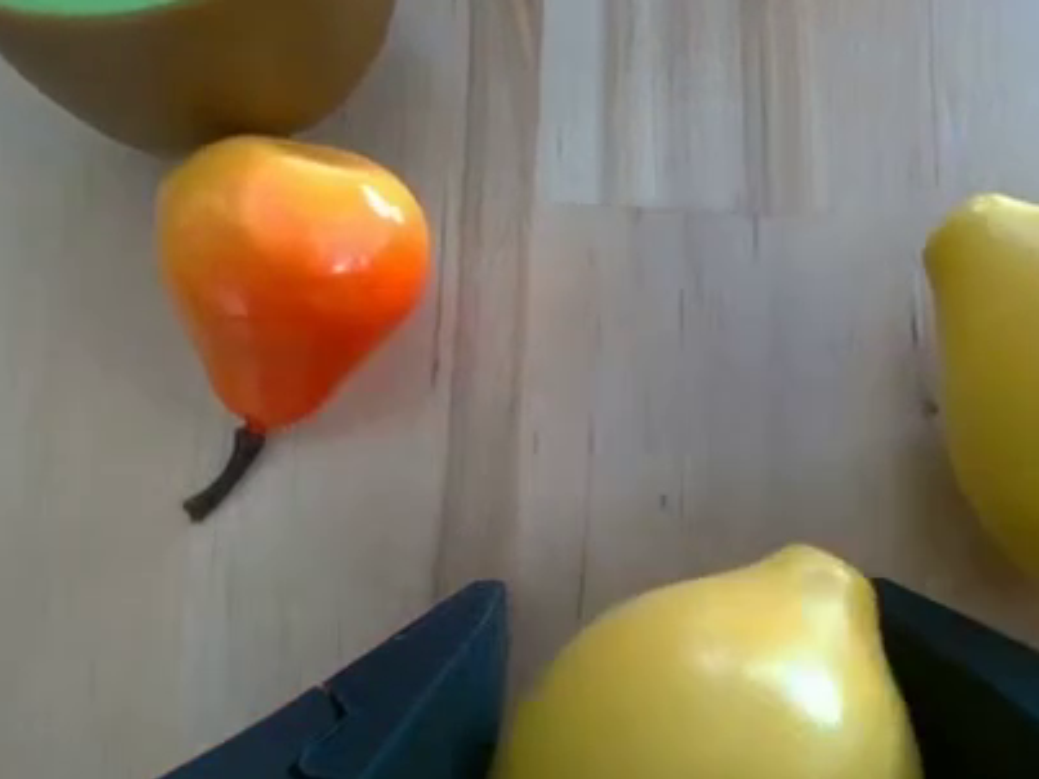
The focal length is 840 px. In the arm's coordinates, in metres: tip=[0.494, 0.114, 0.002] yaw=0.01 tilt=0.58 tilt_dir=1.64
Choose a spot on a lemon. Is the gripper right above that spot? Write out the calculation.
Lemon: pixel (705, 749)
Spot straight below the gripper: (693, 606)
Offset right in the picture ≈ -0.001 m
Offset up in the picture ≈ -0.014 m
Picture right, in the arm's axes = (cos(yaw), sin(yaw)) = (cos(0.01), sin(0.01)) = (1.000, 0.010)
Picture up, in the arm's axes = (-sin(yaw), cos(yaw)) = (-0.010, 1.000)
Move = offset right × picture right + offset up × picture up = -0.001 × (1.000, 0.010) + (-0.014) × (-0.010, 1.000) = (-0.001, -0.014) m
Target = tip + move = (0.494, 0.114) + (-0.001, -0.014) = (0.493, 0.100) m
Length of the move = √((-0.001)² + (-0.014)²) = 0.014 m
Lined up (within 0.02 m)? 0.014 < 0.02, so yes
